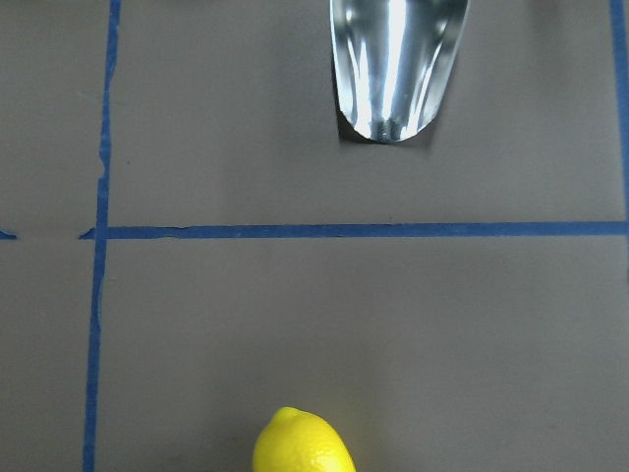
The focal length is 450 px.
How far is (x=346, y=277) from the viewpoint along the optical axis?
0.34 m

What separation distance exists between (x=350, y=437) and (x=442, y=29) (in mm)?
307

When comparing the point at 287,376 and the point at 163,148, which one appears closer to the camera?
the point at 287,376

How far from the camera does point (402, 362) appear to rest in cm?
33.3

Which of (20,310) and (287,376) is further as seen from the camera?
(20,310)

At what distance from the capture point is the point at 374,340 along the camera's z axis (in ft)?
1.10

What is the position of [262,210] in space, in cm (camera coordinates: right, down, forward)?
(-4.1, -1.8, 35.6)

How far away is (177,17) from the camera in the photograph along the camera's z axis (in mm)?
381

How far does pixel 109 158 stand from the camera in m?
0.37

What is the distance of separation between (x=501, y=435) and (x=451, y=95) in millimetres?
252

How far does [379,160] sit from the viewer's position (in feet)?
1.15

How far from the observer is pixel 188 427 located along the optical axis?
1.132ft

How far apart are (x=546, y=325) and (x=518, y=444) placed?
86 mm

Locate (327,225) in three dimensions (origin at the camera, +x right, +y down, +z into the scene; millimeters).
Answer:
(9, -7, 349)

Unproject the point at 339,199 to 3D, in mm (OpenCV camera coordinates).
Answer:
(18, -27, 350)

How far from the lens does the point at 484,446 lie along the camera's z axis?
12.65 inches

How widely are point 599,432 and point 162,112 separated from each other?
405 mm

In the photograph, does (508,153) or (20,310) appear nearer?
(508,153)

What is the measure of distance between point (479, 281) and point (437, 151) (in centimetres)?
10.2

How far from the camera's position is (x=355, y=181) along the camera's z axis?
1.149 ft

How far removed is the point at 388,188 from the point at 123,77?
0.786 feet
